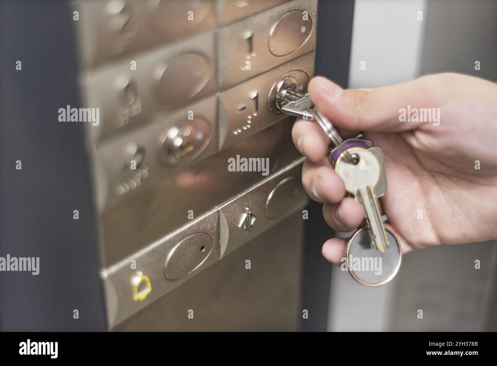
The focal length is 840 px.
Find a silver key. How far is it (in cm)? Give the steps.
Pixel: (364, 189)
Edges: (352, 147), (384, 251)
Size in pixels = sqrt((384 - 352)^2 + (251 - 147)^2) = 109 px
Real size ≈ 5.5 cm
Distance = focal length * real size / size in pixels = 840 * 5.5 / 109 = 42.4 cm
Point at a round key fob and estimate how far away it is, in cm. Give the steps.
Pixel: (372, 258)
Edges: (348, 242), (396, 274)
Size in pixels = sqrt((396 - 348)^2 + (274 - 242)^2) = 58 px
Real size ≈ 3.0 cm
Distance = focal length * real size / size in pixels = 840 * 3.0 / 58 = 43.4 cm
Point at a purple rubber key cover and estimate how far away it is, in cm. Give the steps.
Pixel: (348, 147)
Edges: (331, 156), (363, 142)
Size in pixels = sqrt((363 - 331)^2 + (156 - 142)^2) = 35 px
Real size ≈ 1.8 cm
Distance = focal length * real size / size in pixels = 840 * 1.8 / 35 = 43.2 cm
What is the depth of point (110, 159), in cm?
36.1
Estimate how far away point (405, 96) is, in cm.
44.8
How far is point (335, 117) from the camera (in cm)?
44.2
